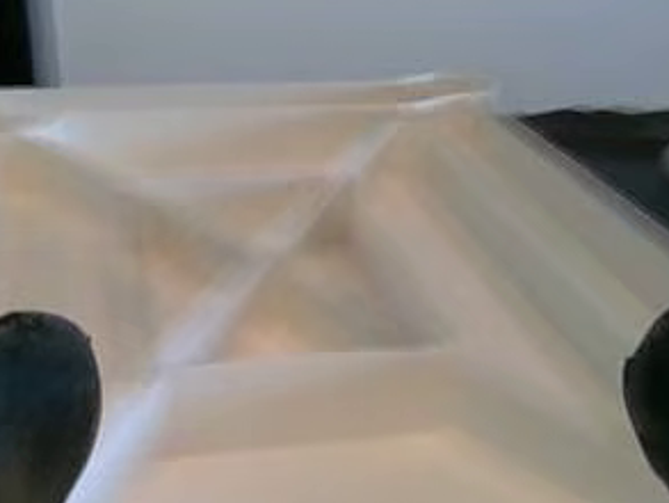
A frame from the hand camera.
Operator: What's the camera-distance offset of the point at [284, 227] beyond the ribbed underside at [334, 456]?
Robot: The depth of the point at [284, 227] exceeds that of the ribbed underside at [334, 456] by 0.116 m.
Operator: Say whether the point at [366, 453] is located less than 0.1 m from the camera that shot this. Write 1 for yes and 0 for no.
Robot: 0
Operator: What's the distance from my viewpoint to the point at [44, 469]?
Robot: The point at [44, 469] is at a depth of 0.083 m.
Operator: Looking at this photo, what's the depth of the point at [14, 494]?
Robot: The point at [14, 494] has a depth from the camera of 0.075 m.
Operator: What's the z-distance of the point at [7, 465] from the camera?
Robot: The range from the camera to the point at [7, 465] is 0.074 m.
Operator: Depth of the point at [144, 227] from the viewer?
Robot: The point at [144, 227] appears at a camera distance of 0.421 m.
Operator: Estimate the distance between the camera and the point at [240, 309].
Robot: The point at [240, 309] appears at a camera distance of 0.353 m.
Operator: Estimate the real-world distance between the point at [7, 465] and the ribbed underside at [334, 456].
Robot: The point at [7, 465] and the ribbed underside at [334, 456] are 0.233 m apart.
